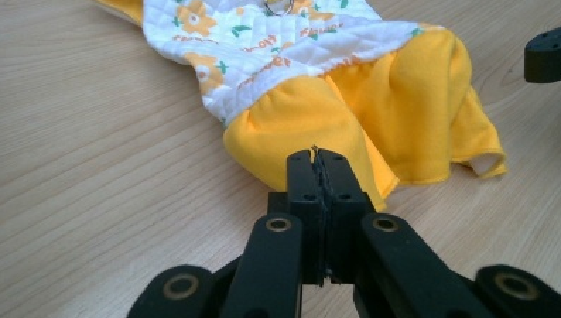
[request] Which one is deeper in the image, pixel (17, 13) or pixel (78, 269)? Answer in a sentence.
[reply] In this photo, of pixel (78, 269) and pixel (17, 13), the more distant one is pixel (17, 13).
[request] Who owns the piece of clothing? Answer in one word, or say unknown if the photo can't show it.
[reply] Unknown
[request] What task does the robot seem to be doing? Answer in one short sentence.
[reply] It seems to be handling a small piece of clothing on a table, perhaps to fold or straighten it.
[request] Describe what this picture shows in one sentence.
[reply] A black gripper points toward a small yellow and white floral garment lying on a light wood-patterned surface.
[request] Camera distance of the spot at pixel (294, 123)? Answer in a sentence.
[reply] Relative to the camera, the spot at pixel (294, 123) sits at a depth of 5.2 inches.
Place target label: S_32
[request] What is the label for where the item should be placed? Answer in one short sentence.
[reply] The place target label is S_32.
